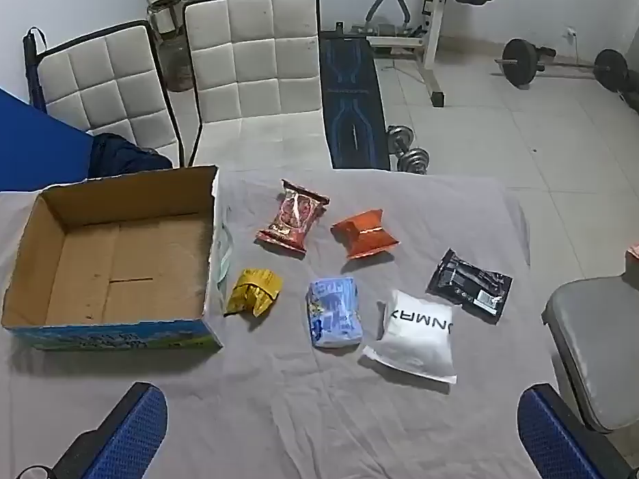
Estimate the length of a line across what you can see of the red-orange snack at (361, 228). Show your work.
Physical span ~ 6.6 cm
Edge pixels: (355, 215), (374, 253)
Span in pixels = sqrt((374 - 355)**2 + (253 - 215)**2) = 42 px
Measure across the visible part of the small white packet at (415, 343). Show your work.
Physical span ~ 9.9 cm
Edge pixels: (407, 372), (429, 301)
Span in pixels = sqrt((429 - 407)**2 + (372 - 301)**2) = 74 px
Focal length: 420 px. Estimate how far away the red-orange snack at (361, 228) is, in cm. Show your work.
Distance from the camera = focal length * physical span / span in pixels = 420 * 6.6 / 42 = 66.0 cm
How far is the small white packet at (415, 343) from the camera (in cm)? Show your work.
Distance from the camera = focal length * physical span / span in pixels = 420 * 9.9 / 74 = 56.2 cm
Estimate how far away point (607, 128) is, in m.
2.035
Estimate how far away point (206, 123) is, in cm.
124.3
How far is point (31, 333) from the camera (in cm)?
47.6
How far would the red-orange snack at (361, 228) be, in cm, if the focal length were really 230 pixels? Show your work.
Distance from the camera = focal length * physical span / span in pixels = 230 * 6.6 / 42 = 36.1 cm
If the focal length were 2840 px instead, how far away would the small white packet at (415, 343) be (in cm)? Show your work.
Distance from the camera = focal length * physical span / span in pixels = 2840 * 9.9 / 74 = 379.9 cm
